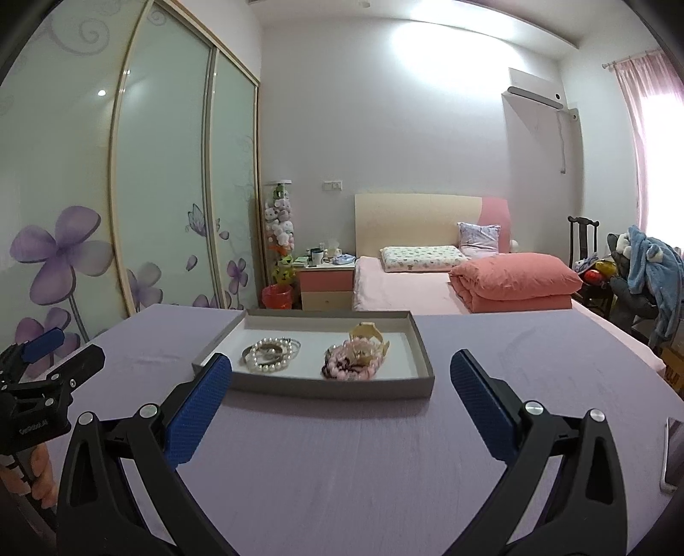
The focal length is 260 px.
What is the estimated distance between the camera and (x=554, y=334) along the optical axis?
39.2 centimetres

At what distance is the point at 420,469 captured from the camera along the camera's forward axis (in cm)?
19.6

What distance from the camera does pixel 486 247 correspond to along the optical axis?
2069 millimetres

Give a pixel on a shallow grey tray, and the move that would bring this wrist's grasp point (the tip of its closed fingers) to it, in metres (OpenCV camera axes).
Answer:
(316, 387), offset (-0.031, 0.095, 0.168)

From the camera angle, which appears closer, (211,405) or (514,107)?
(211,405)

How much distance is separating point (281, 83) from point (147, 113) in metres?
1.670

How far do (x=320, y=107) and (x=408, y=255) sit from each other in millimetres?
1575

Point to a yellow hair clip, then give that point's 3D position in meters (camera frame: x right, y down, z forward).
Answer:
(366, 330), at (0.040, 0.086, 0.425)

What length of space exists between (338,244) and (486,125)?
1910mm

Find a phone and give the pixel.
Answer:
[673, 453]

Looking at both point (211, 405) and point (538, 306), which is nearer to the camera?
point (211, 405)

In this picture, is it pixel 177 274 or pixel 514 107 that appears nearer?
pixel 177 274

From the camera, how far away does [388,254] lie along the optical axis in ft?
6.687

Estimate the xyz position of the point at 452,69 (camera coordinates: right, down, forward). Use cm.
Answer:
(109.9, -206.3, 183.7)

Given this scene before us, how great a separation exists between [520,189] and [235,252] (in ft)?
8.873

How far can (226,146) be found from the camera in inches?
64.75

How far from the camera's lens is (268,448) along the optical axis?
228 millimetres

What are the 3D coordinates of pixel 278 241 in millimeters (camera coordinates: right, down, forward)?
(-549, -310, 2222)

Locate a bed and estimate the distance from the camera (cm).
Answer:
(411, 282), 168.6 cm

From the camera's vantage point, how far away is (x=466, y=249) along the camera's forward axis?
2.063m

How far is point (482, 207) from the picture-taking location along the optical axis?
7.001 feet

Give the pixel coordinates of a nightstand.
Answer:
(327,285)
